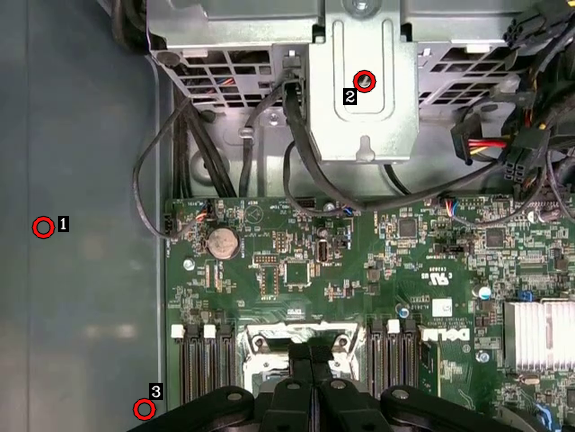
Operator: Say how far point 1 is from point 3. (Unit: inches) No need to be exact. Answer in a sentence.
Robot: A straight line from point 1 to point 3 would be 5 inches long.
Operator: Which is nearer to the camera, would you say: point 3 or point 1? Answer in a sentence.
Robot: The nearer to the camera, of point 3 and point 1, is point 1.
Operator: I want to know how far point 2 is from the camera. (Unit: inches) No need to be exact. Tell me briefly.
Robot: Judging by eye, point 2 is 6 inches from the camera.
